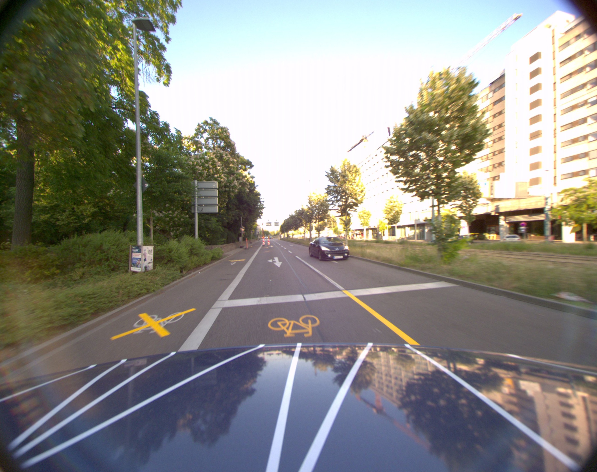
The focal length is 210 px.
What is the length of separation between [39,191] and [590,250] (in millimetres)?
33474

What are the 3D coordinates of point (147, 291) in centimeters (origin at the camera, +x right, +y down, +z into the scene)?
(-430, 151, 590)

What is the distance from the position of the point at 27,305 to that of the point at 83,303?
1336mm

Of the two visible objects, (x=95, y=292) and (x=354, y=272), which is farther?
(x=354, y=272)

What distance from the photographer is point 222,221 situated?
25.4 m

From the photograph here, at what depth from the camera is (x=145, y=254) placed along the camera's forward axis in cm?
714

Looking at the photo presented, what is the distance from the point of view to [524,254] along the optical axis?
13191 millimetres

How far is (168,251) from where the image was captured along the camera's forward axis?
8.89 m

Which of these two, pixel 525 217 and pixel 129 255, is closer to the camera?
pixel 129 255

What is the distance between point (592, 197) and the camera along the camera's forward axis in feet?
69.0

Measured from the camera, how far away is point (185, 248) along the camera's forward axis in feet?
31.6

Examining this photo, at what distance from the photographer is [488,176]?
1892 inches

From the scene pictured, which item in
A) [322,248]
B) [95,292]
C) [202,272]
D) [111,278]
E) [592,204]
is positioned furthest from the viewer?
[592,204]

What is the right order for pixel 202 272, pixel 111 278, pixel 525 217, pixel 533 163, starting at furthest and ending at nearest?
pixel 533 163 > pixel 525 217 > pixel 202 272 > pixel 111 278

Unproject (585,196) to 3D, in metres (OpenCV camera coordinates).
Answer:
(28.75, -4.23, 21.08)

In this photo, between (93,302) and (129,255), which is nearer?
(93,302)

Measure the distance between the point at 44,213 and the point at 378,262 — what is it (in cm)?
2892

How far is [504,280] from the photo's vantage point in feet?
17.5

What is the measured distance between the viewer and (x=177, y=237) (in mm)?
19341

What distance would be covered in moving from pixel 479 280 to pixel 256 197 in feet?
85.8

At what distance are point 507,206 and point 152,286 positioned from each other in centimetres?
4588

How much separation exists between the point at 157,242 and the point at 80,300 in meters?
9.73

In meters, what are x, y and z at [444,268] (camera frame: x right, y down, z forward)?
(5.31, 1.10, 7.69)
